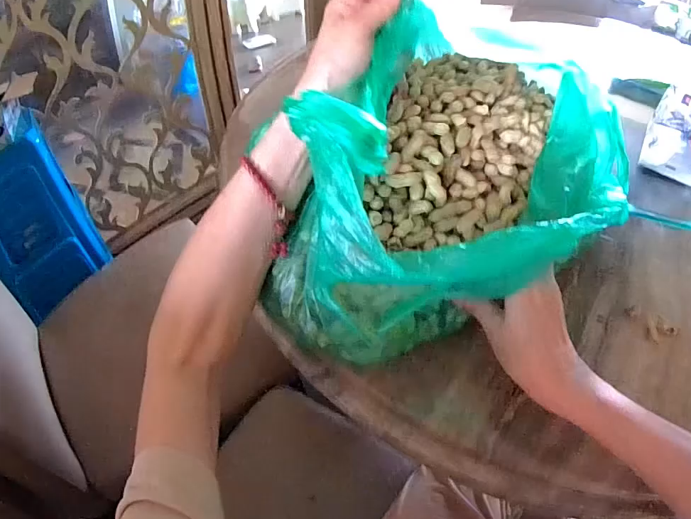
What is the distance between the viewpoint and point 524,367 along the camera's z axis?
28.7 cm

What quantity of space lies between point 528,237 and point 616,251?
245 mm

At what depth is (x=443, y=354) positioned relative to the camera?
37.4cm

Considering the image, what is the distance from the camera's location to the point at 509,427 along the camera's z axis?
1.042ft

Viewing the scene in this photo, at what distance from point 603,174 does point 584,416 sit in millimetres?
238

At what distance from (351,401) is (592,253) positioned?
305mm

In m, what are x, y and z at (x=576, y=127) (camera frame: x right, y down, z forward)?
(0.225, -0.132, 0.376)

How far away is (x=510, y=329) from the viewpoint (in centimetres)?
30.2

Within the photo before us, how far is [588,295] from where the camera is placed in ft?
1.279

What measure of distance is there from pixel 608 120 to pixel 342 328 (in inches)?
13.65

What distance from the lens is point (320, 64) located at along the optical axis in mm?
278

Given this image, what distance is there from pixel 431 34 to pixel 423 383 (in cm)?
28.3

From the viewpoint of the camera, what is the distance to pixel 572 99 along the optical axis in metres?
0.383

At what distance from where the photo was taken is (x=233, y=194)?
299 millimetres

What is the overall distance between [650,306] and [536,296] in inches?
7.11

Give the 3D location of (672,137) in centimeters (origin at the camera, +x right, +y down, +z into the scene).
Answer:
(39.5, -15.3, 41.1)

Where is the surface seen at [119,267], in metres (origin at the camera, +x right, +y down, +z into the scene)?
(-0.638, 0.028, 1.101)

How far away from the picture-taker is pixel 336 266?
272 millimetres
